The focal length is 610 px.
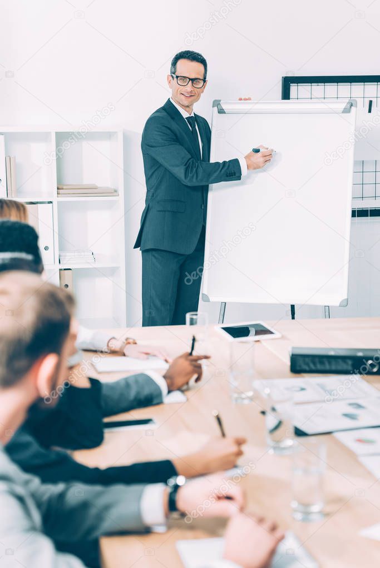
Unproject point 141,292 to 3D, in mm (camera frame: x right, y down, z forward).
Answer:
(-304, 55, 3816)

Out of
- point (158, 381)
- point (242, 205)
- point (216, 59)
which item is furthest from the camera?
point (216, 59)

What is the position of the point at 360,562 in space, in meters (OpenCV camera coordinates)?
(0.25, 0.41, 0.91)

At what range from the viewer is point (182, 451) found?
1262 mm

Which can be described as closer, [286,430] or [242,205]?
[286,430]

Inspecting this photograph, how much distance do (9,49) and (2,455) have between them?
3.02 metres

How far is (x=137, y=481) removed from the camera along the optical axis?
3.64 feet

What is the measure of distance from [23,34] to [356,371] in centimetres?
270

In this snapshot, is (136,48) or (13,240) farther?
(136,48)

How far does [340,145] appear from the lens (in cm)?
301

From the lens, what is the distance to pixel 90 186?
3.42 metres

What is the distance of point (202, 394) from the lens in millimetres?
1587

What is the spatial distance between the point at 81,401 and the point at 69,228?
7.82 ft

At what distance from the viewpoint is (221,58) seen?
12.0 feet

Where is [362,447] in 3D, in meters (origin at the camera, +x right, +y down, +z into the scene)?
(0.36, 0.34, 1.27)

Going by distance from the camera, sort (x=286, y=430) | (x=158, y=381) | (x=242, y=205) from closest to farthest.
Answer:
1. (x=286, y=430)
2. (x=158, y=381)
3. (x=242, y=205)

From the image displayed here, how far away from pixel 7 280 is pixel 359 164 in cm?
330

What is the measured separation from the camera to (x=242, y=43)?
3.66m

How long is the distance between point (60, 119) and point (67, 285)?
37.3 inches

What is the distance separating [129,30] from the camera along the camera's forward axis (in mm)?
3512

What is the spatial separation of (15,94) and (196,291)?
1.50 m

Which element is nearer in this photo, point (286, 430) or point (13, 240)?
point (286, 430)

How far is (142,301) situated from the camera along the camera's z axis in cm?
339
